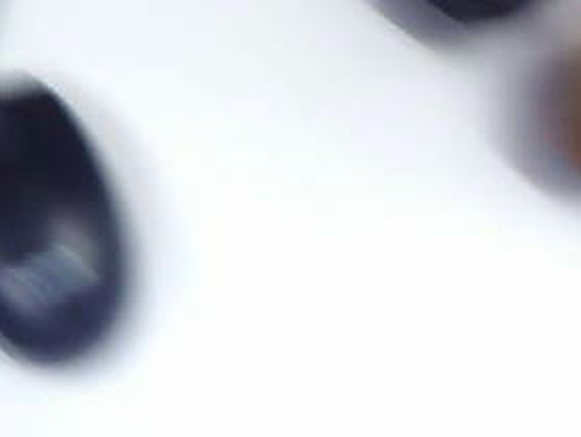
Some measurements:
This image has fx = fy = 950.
Of the spot at pixel (527, 177) and the spot at pixel (11, 419), the camera is closer to the spot at pixel (11, 419).
As the crow flies, the spot at pixel (168, 198) to the spot at pixel (11, 419) is 9 cm.
The scene depth at the spot at pixel (1, 333) is 30 cm.
